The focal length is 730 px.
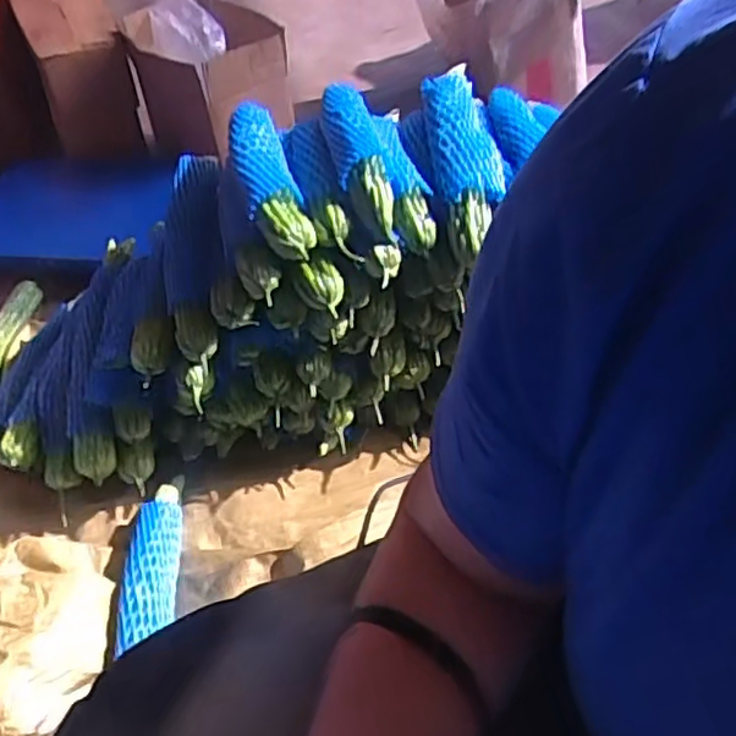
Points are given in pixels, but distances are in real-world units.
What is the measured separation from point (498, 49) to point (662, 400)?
126.6 cm

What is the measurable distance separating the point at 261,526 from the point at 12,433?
0.329 meters

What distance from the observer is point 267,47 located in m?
1.265

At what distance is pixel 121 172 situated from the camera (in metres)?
1.415

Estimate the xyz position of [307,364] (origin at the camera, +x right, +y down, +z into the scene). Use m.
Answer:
(-0.069, -0.003, 0.835)

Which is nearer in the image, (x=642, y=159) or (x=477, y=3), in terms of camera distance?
(x=642, y=159)

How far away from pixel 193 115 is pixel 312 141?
68.6 centimetres

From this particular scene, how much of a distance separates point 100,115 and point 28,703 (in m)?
1.027

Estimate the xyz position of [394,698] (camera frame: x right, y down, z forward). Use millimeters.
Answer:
(14, 179, 398)

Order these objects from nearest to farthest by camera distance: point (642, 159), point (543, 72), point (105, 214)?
1. point (642, 159)
2. point (105, 214)
3. point (543, 72)

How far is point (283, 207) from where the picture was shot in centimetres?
75.4

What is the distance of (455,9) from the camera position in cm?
134.4

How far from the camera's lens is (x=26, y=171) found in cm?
146.7

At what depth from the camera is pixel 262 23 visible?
1248 mm

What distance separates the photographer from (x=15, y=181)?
1422 mm

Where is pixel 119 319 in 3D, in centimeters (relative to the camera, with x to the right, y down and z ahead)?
(-31.1, -6.0, 91.6)

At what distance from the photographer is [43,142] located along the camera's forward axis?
1545 mm

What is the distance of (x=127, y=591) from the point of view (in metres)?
0.806

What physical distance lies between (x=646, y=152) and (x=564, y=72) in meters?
1.313

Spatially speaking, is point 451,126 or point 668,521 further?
point 451,126

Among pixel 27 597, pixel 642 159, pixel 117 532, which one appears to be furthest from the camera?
pixel 117 532

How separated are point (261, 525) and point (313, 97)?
103.3cm
